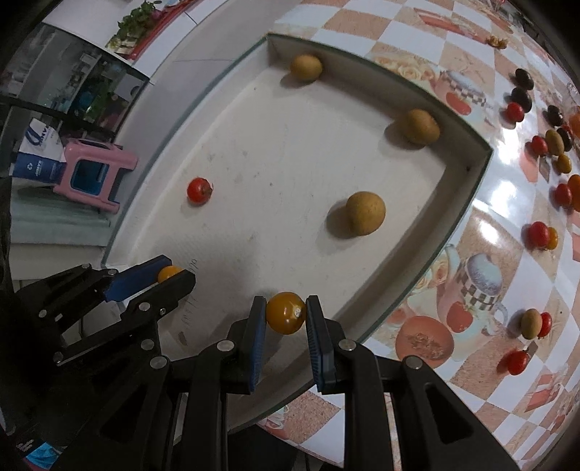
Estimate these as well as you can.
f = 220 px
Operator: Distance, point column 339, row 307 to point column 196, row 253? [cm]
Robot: 12.1 centimeters
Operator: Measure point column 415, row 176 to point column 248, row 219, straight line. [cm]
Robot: 12.6 centimeters
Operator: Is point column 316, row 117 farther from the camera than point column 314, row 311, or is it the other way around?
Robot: Point column 316, row 117
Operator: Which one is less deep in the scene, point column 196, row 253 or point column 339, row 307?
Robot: Point column 339, row 307
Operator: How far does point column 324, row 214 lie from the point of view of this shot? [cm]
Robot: 14.8 centimeters
